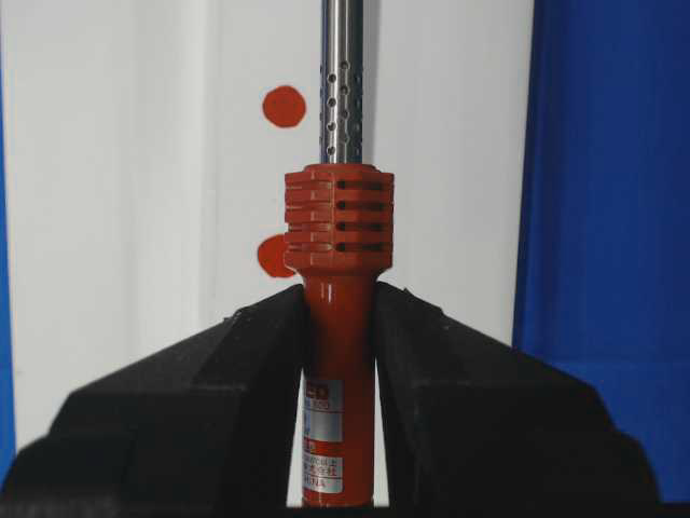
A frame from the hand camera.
Is it the soldering iron @ (340, 231) or the surface at (149, 488) that's closer to the camera? the surface at (149, 488)
the depth at the surface at (333, 128)? Roughly is fine. 15 centimeters
Is the surface at (605, 183) more than 20 centimeters from where the picture was taken? Reply YES or NO. YES
How far back from the lens is the surface at (193, 398)? Roughly is fine. 8 centimeters
Checking: how far is the surface at (55, 121) from my camera right now? Roughly is fine. 30 centimeters
